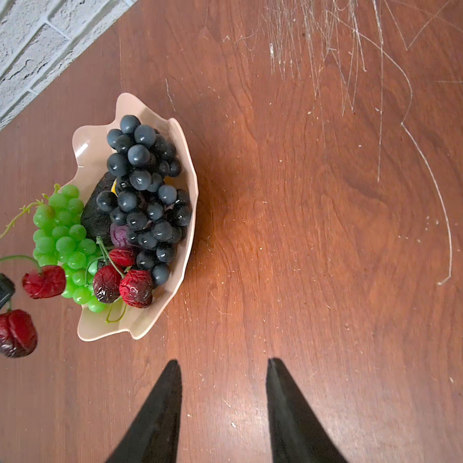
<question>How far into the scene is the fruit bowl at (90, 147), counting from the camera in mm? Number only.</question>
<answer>342</answer>
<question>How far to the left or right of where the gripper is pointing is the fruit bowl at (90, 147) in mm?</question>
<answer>170 to the left</answer>
